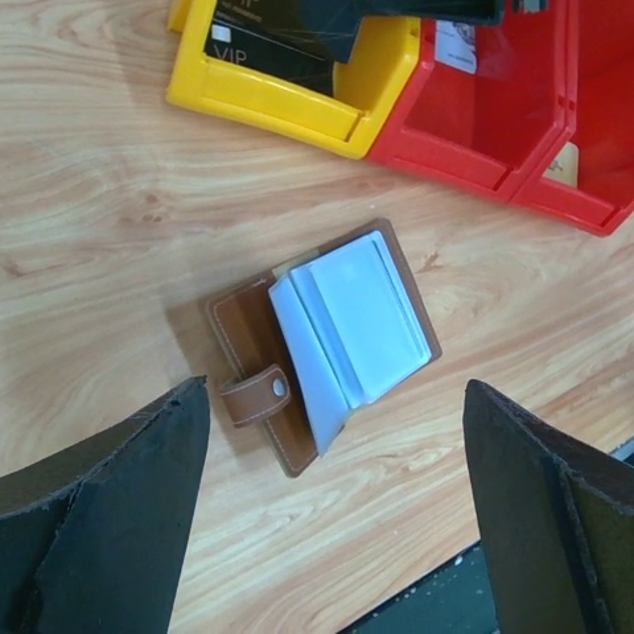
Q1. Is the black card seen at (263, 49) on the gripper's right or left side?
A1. Left.

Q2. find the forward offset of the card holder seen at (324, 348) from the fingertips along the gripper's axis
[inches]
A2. Approx. 4.9 inches.

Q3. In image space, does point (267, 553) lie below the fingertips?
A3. Yes.

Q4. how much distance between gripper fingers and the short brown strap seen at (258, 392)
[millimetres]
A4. Approx. 137 millimetres.

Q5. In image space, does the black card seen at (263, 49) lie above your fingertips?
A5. Yes.

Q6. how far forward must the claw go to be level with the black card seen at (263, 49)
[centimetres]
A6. Approx. 26.4 centimetres.

